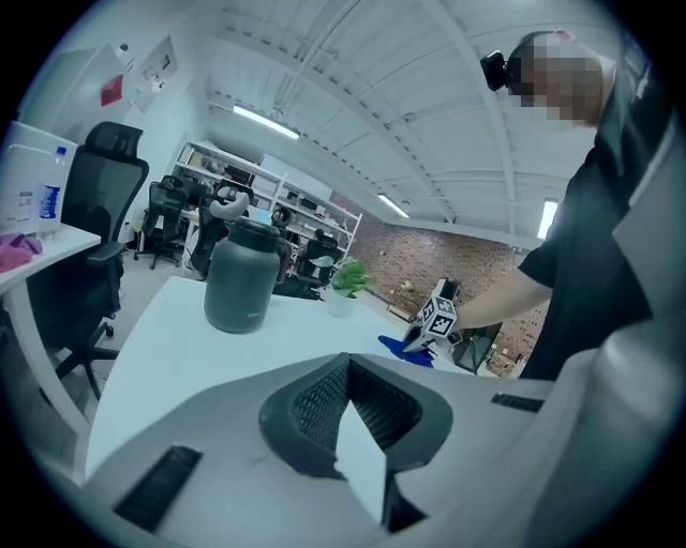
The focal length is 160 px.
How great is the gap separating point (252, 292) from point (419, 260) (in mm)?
4561

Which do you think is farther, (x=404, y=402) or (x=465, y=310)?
(x=465, y=310)

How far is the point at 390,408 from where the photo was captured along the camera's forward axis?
66mm

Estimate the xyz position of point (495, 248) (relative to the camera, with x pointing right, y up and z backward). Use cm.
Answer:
(373.5, 57.3, -314.6)

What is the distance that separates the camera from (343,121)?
6.882 feet

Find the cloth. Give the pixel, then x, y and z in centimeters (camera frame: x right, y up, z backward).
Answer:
(394, 345), at (15.2, -22.6, -46.0)

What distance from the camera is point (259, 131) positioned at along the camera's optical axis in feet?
7.96

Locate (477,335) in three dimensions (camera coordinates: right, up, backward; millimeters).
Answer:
(2749, -1332, -2687)

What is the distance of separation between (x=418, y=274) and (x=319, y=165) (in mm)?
3793

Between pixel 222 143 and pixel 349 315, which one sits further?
pixel 222 143

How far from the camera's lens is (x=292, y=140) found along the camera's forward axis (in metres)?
2.68

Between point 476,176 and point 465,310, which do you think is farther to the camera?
point 476,176

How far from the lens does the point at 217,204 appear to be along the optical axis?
967 millimetres

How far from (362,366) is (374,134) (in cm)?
320.6

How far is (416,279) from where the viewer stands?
164.54 inches

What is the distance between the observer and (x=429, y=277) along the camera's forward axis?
4.00 metres

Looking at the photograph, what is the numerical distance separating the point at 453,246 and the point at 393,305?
2.29 meters

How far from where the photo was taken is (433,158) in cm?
227.2
